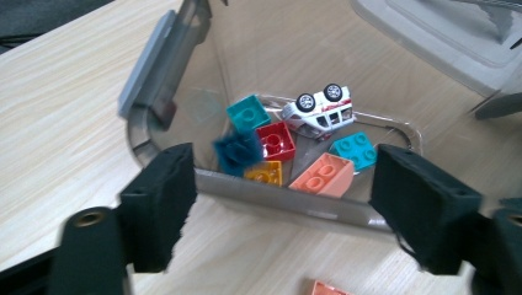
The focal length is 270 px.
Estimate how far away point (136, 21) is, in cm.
34.2
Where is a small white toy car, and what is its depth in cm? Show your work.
Position in the image: (319, 113)
Edges: (293, 130), (349, 94)
Apparent size = √((349 − 293)² + (130 − 94)²) = 67 px
Physical size ≈ 6.0 cm
Depth = focal length × physical size / apparent size = 270 × 6.0 / 67 = 24.2 cm
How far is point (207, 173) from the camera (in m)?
0.12
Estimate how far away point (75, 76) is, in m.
0.30
